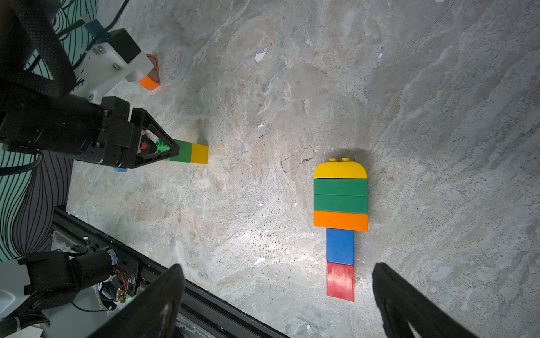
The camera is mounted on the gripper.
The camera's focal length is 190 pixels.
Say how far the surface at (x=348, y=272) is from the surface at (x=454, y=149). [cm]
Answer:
About 18.3 cm
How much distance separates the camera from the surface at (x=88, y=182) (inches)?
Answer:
About 19.8 in
